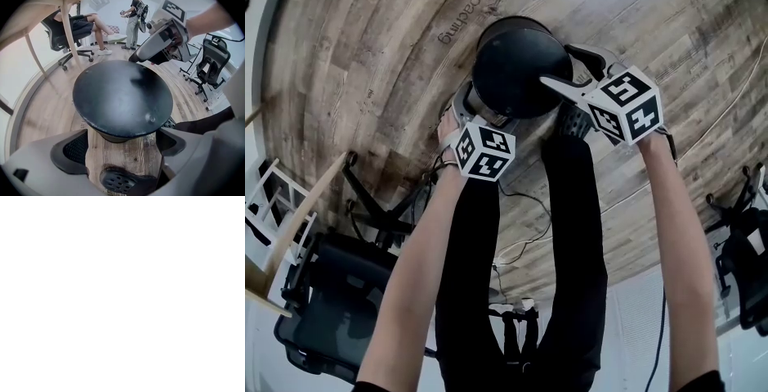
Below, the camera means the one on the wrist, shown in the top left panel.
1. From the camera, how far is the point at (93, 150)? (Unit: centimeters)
21.4 cm
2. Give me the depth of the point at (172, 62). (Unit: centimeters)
164.8 cm
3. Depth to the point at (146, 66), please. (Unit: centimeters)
85.1 cm
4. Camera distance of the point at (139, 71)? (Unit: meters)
0.131 m
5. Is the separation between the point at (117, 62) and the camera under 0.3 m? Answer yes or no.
Yes
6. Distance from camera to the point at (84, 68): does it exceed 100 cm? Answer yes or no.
No
